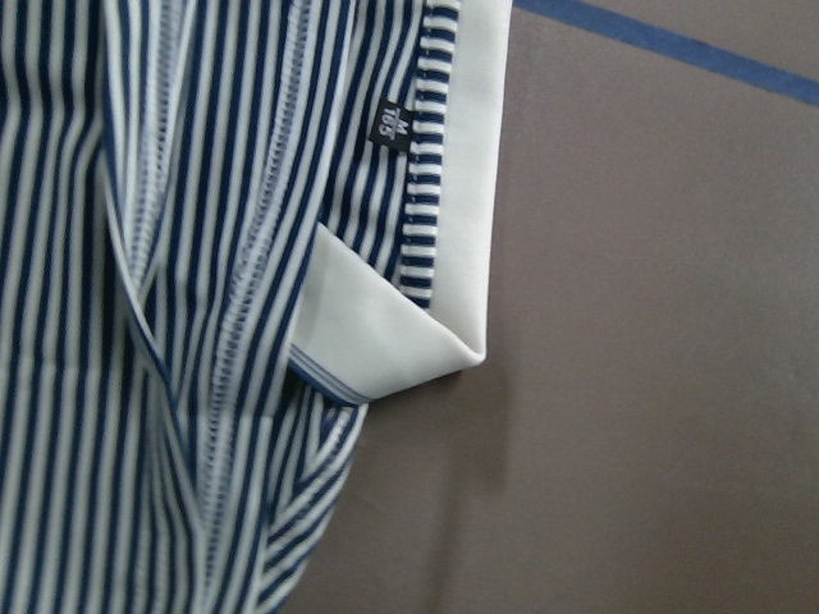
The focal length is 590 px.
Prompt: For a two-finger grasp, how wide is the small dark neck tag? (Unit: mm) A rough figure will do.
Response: 12

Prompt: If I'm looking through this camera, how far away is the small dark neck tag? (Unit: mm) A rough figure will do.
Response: 197

